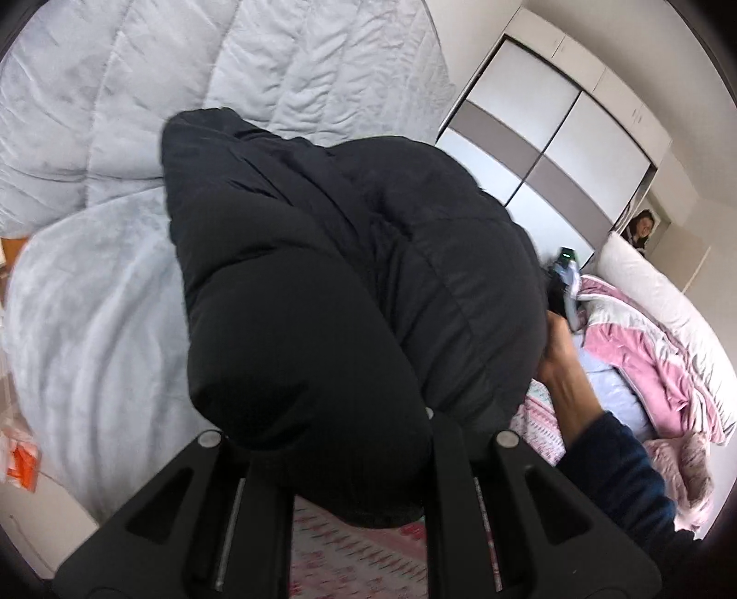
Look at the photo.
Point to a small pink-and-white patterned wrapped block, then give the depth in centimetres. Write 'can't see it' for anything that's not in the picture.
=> can't see it
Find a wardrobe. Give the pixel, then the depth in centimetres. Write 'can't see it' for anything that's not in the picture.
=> <552, 129>, 156 centimetres
